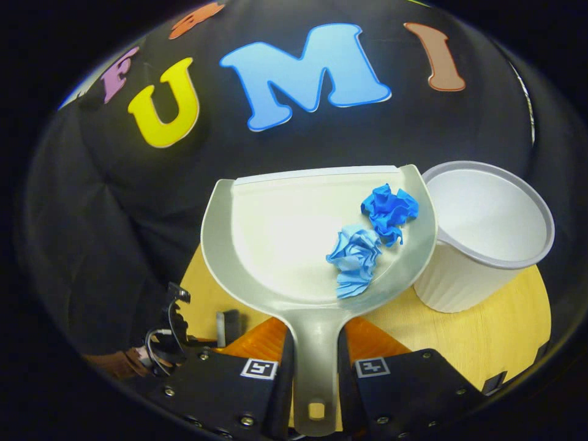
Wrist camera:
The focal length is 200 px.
What's the distance from my viewpoint to the spot at (x=238, y=247) (cm)?
Depth: 18 centimeters.
I'm checking: the spot at (x=382, y=253) further than 7.4 centimeters from the camera? Answer yes or no.
Yes.
Does the spot at (x=385, y=354) appear closer to the camera than the spot at (x=315, y=342) in this picture? Answer yes or no.
Yes.
distance from camera to the spot at (x=280, y=341) (cm)?
Maybe 9 centimeters.
Less than 7 centimeters between the lens and the spot at (x=382, y=245)? Answer yes or no.
No.
